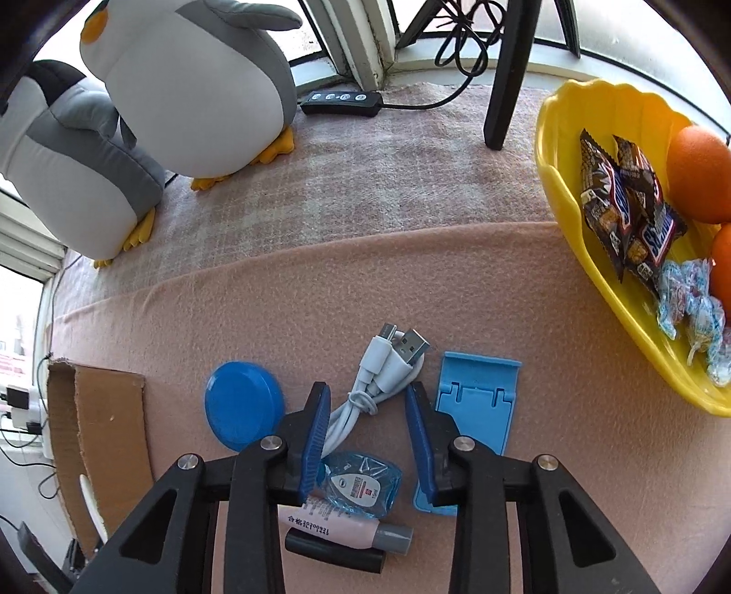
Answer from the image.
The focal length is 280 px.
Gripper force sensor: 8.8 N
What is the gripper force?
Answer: The gripper force is 8.8 N.
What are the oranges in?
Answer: The yellow bowl.
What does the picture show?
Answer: A black gripper is over a pink cloth with a white cable, a blue lid, a blue stand and small tubes and bottles, near two penguin plushes, a cardboard box and a yellow bowl of snacks and oranges.
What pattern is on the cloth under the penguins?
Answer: It has a faint checked pattern.
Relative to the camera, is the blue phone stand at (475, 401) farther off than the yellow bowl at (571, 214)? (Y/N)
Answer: Y.
